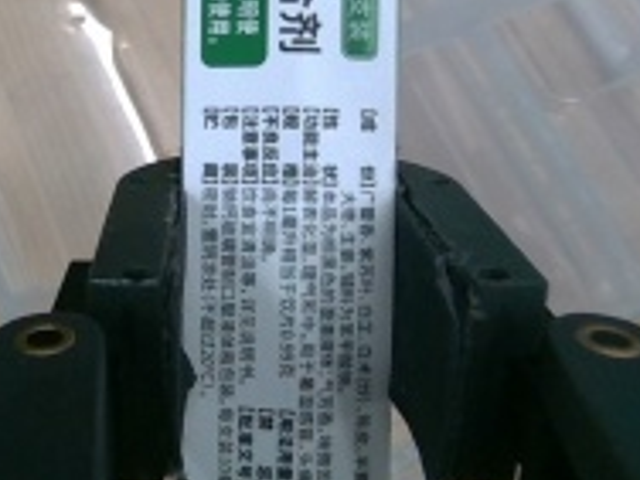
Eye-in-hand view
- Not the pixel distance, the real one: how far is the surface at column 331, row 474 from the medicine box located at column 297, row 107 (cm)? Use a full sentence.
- The surface at column 331, row 474 and the medicine box located at column 297, row 107 sit about 4.7 cm from each other.
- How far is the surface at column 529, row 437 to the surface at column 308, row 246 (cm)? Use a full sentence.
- As the crow flies, the surface at column 529, row 437 to the surface at column 308, row 246 is 3.3 cm.
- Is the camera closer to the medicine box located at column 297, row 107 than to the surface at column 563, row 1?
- yes
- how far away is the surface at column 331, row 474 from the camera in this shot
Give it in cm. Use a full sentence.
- From where the picture was taken, the surface at column 331, row 474 is about 9.8 cm away.
